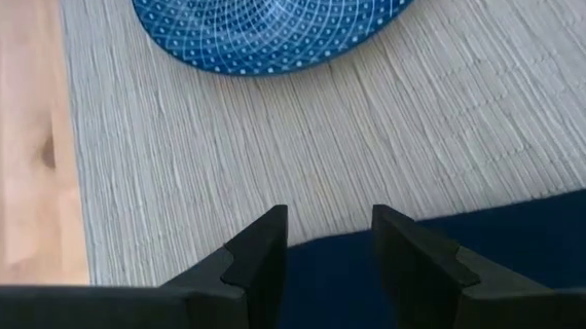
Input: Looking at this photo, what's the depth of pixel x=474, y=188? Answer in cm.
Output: 17.2 centimeters
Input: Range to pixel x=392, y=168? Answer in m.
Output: 0.186 meters
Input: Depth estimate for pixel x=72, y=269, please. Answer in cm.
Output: 21.9 centimeters
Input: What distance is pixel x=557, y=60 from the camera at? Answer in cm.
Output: 17.9 centimeters
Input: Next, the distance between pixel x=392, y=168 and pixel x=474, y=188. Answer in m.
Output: 0.044 meters
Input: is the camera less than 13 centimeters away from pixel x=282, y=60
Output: nope
